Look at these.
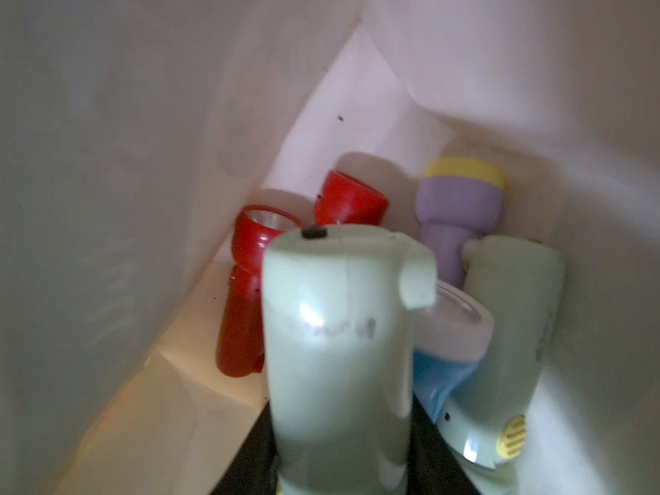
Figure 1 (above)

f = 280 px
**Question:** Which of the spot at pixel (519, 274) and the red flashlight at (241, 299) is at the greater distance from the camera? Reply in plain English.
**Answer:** The red flashlight at (241, 299) is further.

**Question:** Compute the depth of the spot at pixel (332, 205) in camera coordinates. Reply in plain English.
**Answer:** Close to 16.1cm.

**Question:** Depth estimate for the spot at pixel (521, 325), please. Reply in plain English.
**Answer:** Looks like 11.8cm.

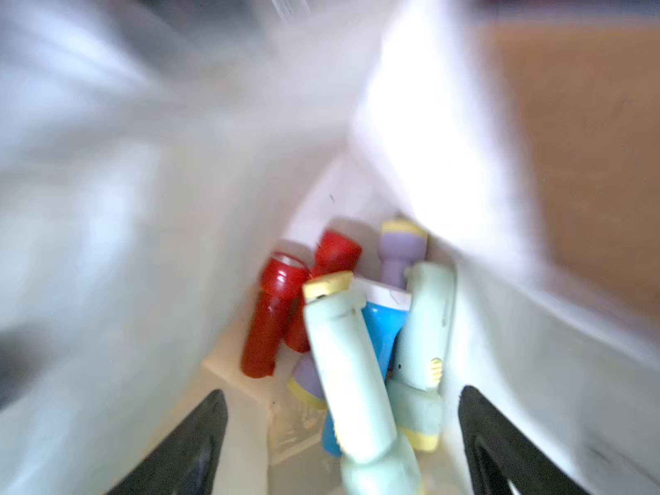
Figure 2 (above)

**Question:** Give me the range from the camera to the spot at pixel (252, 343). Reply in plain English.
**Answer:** Looks like 28.9cm.

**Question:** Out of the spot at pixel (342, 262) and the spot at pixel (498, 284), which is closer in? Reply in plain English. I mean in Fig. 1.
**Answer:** That would be the spot at pixel (342, 262).

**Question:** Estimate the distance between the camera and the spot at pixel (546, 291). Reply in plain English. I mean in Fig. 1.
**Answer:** I'd estimate 12.1cm.

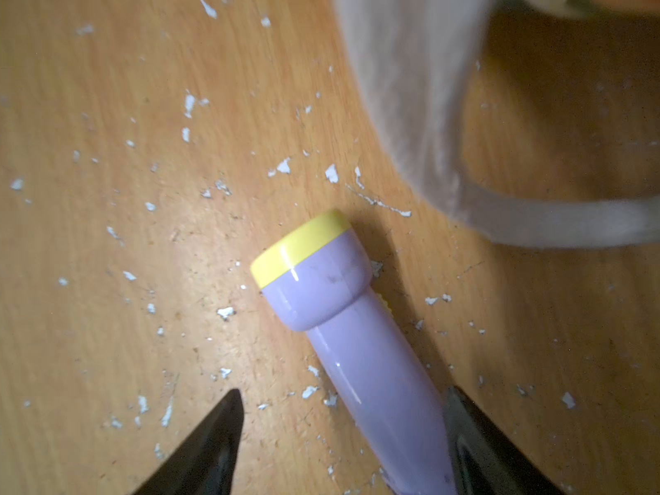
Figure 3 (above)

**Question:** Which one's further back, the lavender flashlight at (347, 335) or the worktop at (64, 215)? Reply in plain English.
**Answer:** Looks like the worktop.

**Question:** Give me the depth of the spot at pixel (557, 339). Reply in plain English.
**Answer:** Maybe 13.9cm.

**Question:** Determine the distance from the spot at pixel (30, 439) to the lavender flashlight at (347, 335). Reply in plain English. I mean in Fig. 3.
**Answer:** 18.1cm or so.

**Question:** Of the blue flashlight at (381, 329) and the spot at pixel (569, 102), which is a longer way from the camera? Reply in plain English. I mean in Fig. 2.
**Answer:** The spot at pixel (569, 102) is deeper.

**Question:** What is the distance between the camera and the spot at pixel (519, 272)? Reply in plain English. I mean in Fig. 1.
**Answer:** Looks like 12.0cm.

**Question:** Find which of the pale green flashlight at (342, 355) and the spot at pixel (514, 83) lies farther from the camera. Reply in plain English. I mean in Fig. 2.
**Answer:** The spot at pixel (514, 83).

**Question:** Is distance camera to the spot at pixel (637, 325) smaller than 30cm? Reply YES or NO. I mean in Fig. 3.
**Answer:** YES.

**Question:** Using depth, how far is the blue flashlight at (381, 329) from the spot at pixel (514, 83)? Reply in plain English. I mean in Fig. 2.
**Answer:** ~29.1cm

